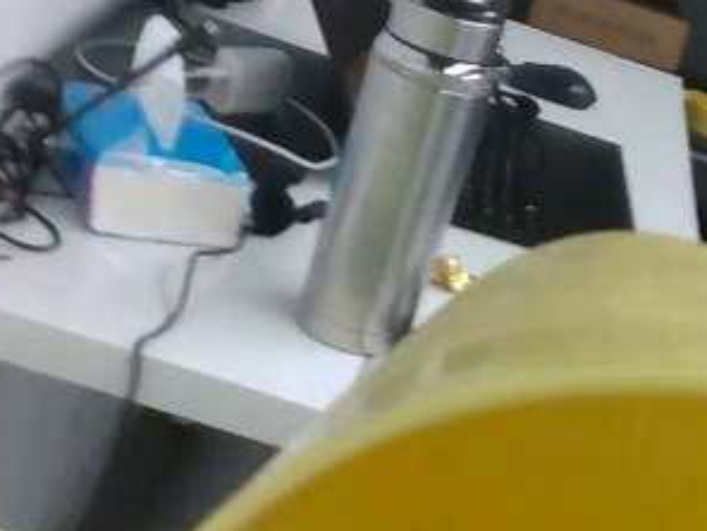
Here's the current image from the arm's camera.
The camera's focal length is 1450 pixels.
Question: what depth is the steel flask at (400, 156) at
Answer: 74.2 cm.

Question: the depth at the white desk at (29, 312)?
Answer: 74.1 cm.

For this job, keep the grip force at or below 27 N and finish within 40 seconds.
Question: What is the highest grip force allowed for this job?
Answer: The highest grip force allowed is 27 N.

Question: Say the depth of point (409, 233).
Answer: 75.9 cm.

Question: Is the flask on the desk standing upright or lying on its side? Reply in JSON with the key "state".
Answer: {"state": "upright"}

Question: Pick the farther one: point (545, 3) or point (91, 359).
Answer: Point (545, 3).

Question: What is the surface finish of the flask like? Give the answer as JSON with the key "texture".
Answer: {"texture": "smooth and shiny, like bare metal"}

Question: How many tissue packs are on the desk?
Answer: There is one tissue pack on the desk.

